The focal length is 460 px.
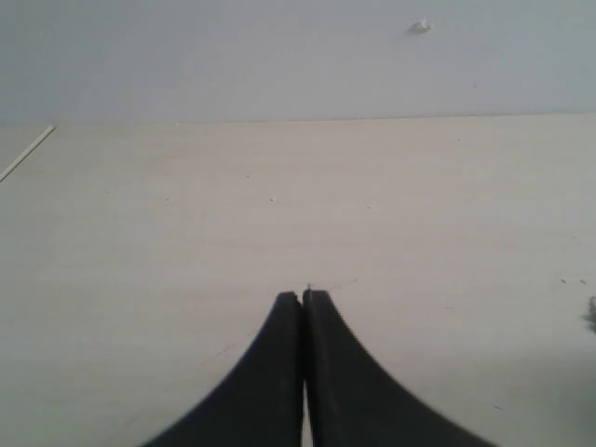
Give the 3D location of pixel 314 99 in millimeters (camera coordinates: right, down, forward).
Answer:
(26, -151, 666)

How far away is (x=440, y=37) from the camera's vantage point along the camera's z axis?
2.004 feet

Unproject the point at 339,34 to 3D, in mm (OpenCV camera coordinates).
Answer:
(57, -222, 610)

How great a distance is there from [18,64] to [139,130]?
181 millimetres

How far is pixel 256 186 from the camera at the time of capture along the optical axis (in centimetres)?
53.5

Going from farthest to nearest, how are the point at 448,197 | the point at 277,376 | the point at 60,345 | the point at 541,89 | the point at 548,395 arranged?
the point at 541,89, the point at 448,197, the point at 60,345, the point at 548,395, the point at 277,376

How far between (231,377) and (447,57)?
0.631m

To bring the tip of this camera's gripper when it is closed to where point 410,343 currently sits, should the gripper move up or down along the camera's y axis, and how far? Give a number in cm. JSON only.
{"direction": "down", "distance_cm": 7.2}

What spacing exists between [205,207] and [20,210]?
8.03 inches

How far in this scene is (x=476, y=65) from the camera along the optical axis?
633 mm

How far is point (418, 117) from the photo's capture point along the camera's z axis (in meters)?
0.680

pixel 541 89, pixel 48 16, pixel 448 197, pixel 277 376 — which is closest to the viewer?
pixel 277 376

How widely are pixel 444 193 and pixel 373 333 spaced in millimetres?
220

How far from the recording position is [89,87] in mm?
662

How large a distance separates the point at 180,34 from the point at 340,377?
61.5 centimetres

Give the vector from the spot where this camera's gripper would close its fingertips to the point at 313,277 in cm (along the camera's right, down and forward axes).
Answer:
(1.3, 3.4, 28.4)

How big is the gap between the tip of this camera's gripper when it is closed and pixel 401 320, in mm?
260

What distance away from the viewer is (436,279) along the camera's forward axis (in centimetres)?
39.6

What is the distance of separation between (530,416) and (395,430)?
288 millimetres

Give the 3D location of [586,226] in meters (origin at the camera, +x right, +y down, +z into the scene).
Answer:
(0.281, 0.023, 0.450)

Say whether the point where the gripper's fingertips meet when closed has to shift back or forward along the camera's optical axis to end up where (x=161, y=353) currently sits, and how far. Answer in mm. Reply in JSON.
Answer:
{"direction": "forward", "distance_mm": 223}

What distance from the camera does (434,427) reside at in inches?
2.40

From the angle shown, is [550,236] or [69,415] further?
[550,236]

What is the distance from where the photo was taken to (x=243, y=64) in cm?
63.7

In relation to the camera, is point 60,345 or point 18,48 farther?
point 18,48

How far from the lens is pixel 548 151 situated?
580 millimetres

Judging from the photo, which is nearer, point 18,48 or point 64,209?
point 64,209
